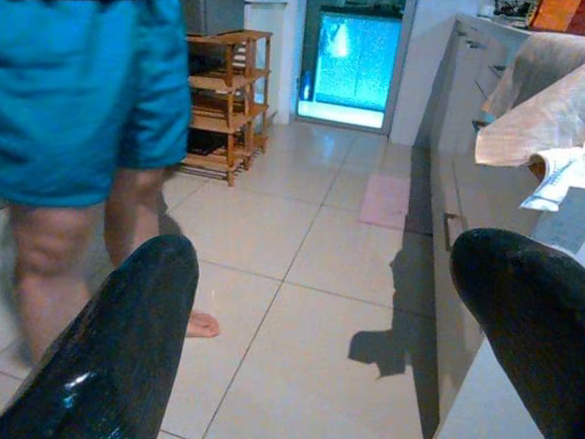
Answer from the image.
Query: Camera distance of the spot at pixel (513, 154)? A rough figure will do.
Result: 0.41 m
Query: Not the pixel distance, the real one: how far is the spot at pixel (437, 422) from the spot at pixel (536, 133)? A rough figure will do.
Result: 0.68 m
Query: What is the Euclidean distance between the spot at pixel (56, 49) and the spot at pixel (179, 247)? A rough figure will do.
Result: 0.49 m
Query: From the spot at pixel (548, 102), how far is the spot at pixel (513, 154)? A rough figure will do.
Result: 0.06 m
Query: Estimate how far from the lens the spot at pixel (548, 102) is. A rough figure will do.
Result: 0.39 m
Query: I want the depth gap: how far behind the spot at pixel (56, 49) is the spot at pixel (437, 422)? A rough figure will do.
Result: 0.37 m
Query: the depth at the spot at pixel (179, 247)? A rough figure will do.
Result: 0.09 m
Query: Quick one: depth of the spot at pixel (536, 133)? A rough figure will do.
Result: 0.39 m
